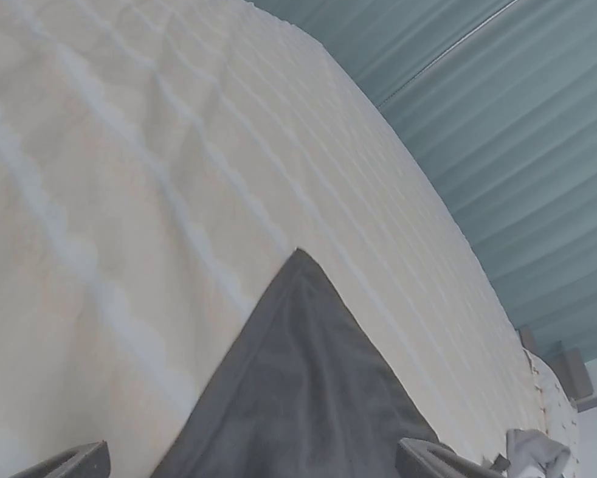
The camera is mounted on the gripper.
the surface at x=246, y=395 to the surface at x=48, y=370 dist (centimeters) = 10.0
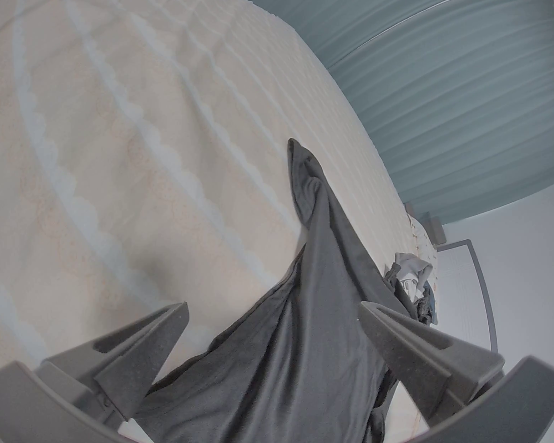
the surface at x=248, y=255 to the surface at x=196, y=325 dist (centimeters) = 7.2
